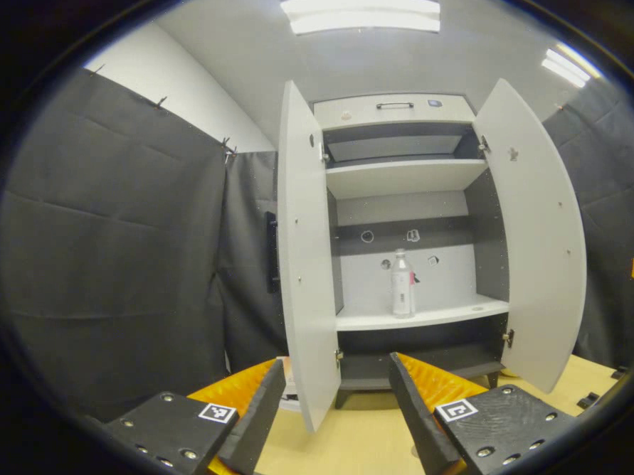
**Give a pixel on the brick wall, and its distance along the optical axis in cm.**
No brick wall visible.

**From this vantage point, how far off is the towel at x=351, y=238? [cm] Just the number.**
Can't see any towel.

**How far does the white cabinet at x=397, y=112 lie from the point of view of this shot? [cm] Just the number.**
58.8

**How far back from the lens is the spot at x=412, y=180? [cm] Just the number.**
70.2

